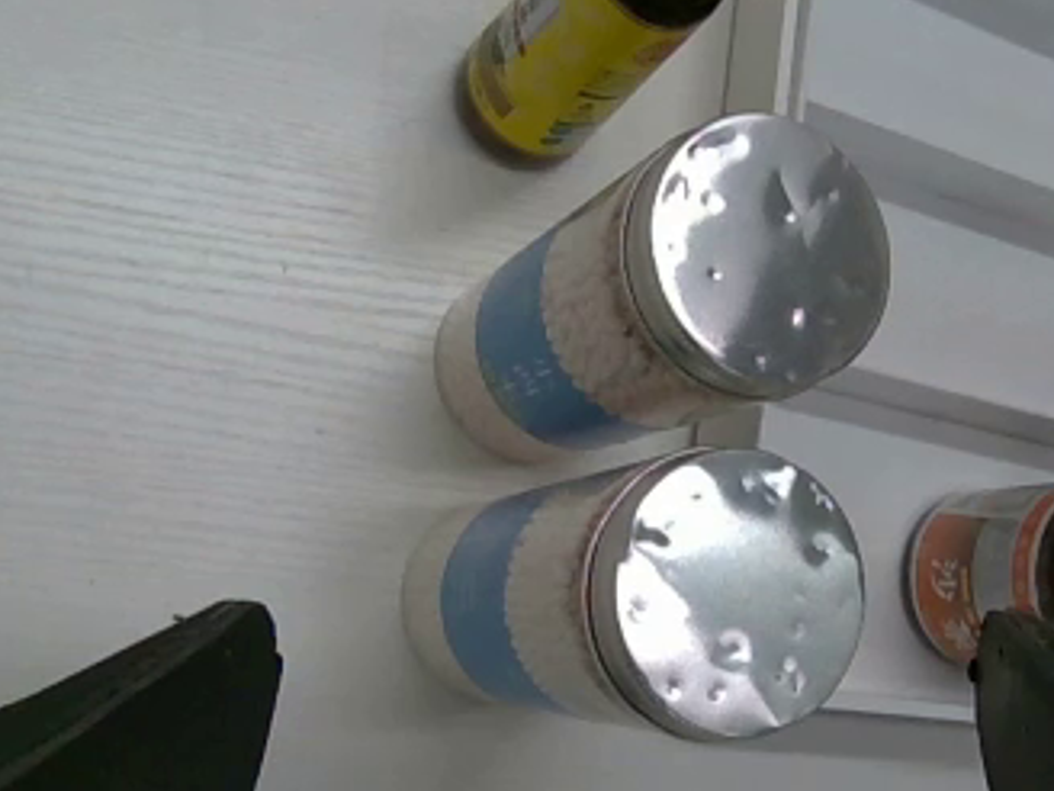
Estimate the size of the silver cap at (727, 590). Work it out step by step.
True size: about 5.5 cm
Edge pixels: (727, 451), (727, 737)
Size in the image = 737 - 451 = 286 px
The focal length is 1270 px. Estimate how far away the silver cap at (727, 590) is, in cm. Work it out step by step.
Distance = focal length * true size / size in the image = 1270 * 5.5 / 286 = 24.4 cm
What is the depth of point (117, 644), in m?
0.33
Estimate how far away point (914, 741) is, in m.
0.44
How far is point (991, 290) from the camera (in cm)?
46.2
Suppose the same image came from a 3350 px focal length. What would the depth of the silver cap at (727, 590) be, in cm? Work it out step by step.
Distance = focal length * true size / size in the image = 3350 * 5.5 / 286 = 64.4 cm
